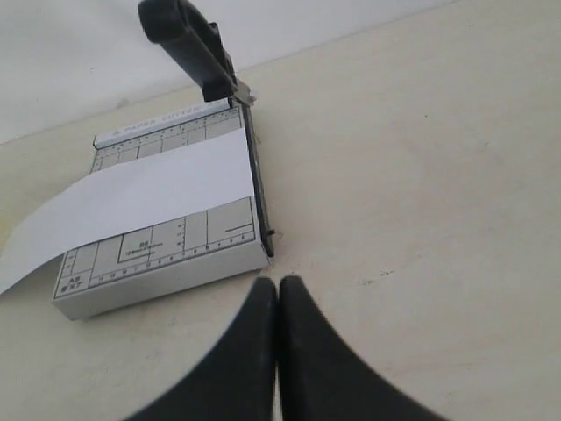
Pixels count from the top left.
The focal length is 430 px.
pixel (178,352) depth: 33 centimetres
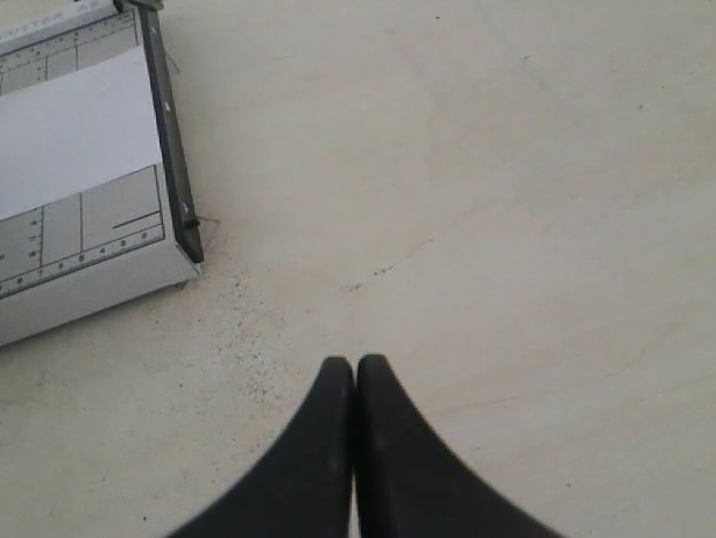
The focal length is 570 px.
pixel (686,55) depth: 31 centimetres
